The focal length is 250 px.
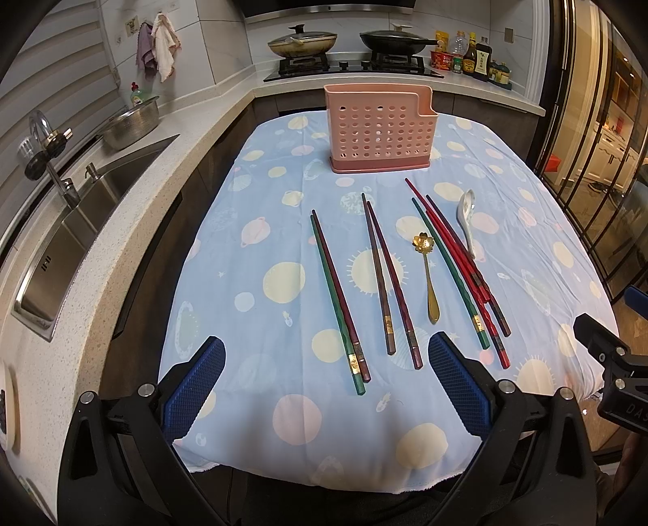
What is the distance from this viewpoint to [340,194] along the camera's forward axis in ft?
1.214

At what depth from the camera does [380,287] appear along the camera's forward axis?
26.8 cm

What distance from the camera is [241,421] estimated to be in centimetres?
19.0

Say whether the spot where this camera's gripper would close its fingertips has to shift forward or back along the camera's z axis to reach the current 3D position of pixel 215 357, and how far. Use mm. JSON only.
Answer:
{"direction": "back", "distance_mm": 34}

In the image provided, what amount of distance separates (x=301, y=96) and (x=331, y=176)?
0.625 meters

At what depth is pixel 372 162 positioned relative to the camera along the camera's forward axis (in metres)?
0.394

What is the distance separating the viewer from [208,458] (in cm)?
16.4

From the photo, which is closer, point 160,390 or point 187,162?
point 160,390

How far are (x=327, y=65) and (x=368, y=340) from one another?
1134 mm

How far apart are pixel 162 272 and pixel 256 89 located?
76.6 cm

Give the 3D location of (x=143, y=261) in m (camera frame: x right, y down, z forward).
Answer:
(-0.276, -0.002, 0.307)

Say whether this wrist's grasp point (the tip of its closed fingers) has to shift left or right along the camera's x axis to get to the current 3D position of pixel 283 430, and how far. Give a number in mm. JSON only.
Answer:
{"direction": "left", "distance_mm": 37}

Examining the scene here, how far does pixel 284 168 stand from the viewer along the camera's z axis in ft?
1.406

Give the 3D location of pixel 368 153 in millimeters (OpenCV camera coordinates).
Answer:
(72, -181, 382)

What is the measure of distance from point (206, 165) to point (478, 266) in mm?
591

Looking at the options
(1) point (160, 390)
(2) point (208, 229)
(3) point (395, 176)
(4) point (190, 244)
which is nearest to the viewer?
(1) point (160, 390)

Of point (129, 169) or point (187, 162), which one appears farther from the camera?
point (129, 169)

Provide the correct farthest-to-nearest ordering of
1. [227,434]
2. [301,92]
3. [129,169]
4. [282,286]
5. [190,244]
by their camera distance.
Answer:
[301,92], [129,169], [190,244], [282,286], [227,434]

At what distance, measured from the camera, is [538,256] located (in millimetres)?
272

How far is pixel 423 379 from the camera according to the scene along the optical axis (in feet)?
0.670

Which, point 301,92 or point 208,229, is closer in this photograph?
point 208,229

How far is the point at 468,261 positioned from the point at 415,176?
0.187 m

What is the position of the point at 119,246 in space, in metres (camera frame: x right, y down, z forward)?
(-0.292, -0.023, 0.266)

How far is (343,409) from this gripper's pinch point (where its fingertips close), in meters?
0.118

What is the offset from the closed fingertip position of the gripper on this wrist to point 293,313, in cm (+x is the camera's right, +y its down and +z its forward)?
(-3.3, 1.9, 12.8)

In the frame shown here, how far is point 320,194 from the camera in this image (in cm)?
37.2

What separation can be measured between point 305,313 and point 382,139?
29.3 cm
